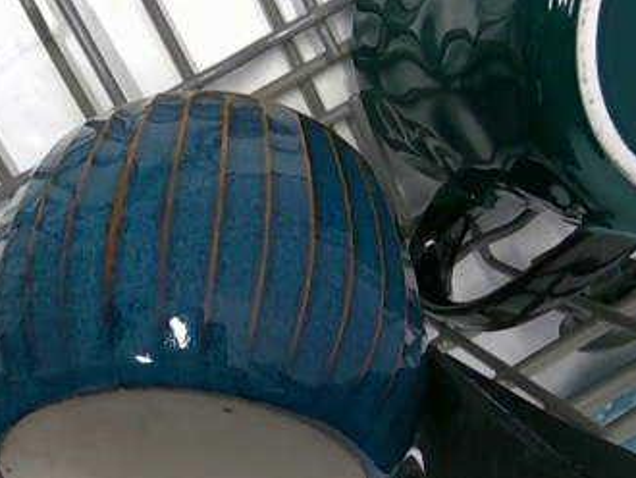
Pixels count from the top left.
Is the separation between pixel (461, 64) and the camera under 9 centimeters?
Options: Yes | No
No

From this vantage point, how far off is pixel (157, 299)?
Options: 10.7 centimeters | 30.5 centimeters | 18.0 centimeters | 6.3 centimeters
10.7 centimeters

What distance is pixel (29, 311) from the camera at?
Options: 11.0 centimeters | 98.0 centimeters | 47.3 centimeters | 22.8 centimeters
11.0 centimeters

Depth of the dark teal embossed mug at (515, 26) from the viewer?
Options: 14.5 centimeters | 4.1 centimeters | 7.7 centimeters
14.5 centimeters

What's the distance to pixel (228, 151) from the camera position?
Options: 26.1 centimeters | 55.7 centimeters | 12.3 centimeters
12.3 centimeters

Check whether pixel (272, 2) lies at a greater depth than pixel (550, 197).
Options: Yes | No
Yes

What's the spatial distance between pixel (228, 151) and the dark teal embossed mug at (515, 26)?
Options: 6.0 centimeters | 11.9 centimeters
6.0 centimeters

